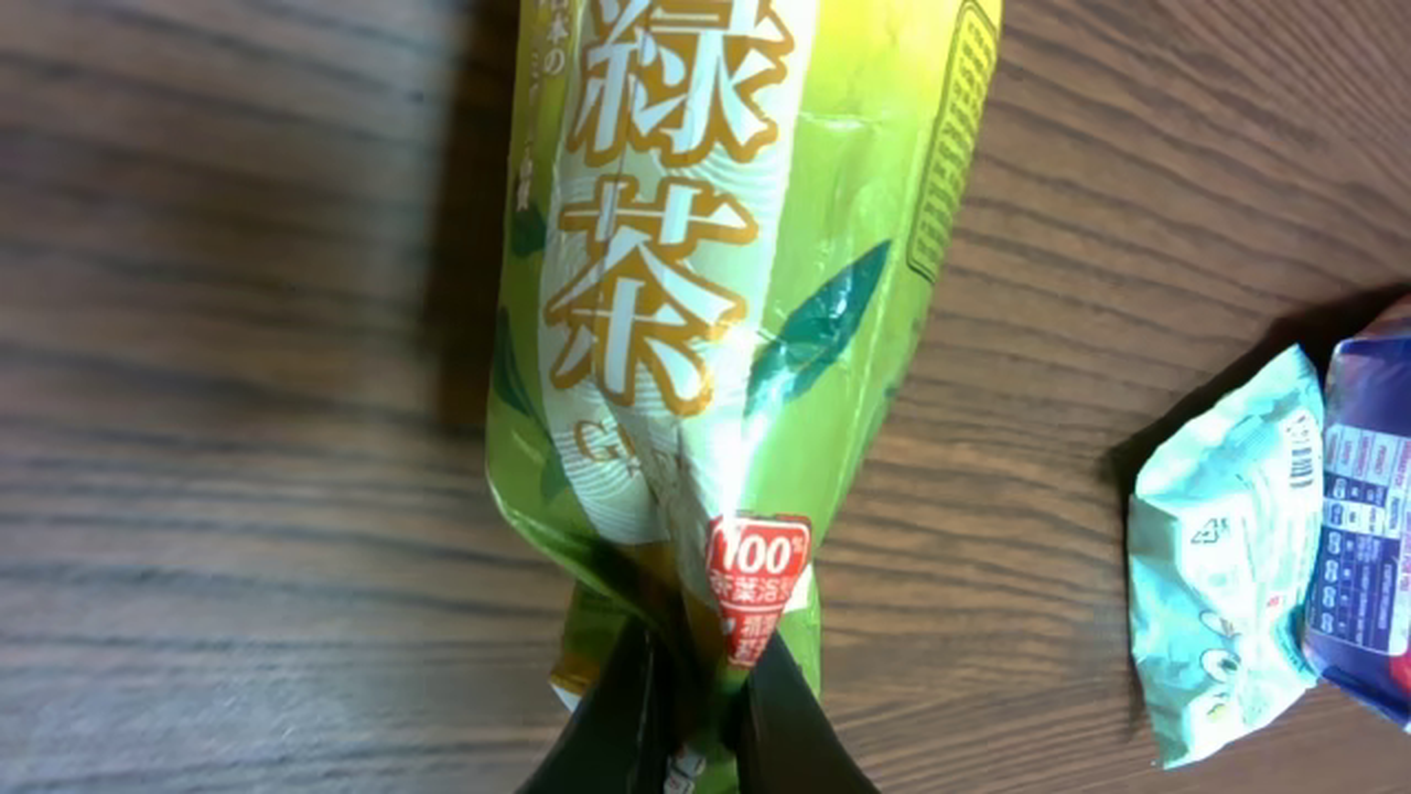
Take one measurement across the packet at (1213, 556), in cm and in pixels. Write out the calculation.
Real size ≈ 6.1 cm
Edge pixels: (1129, 556), (1312, 556)
Size in pixels = 1312 - 1129 = 183 px
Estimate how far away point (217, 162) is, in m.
0.097
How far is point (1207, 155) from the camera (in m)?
0.205
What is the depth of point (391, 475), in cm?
11.8
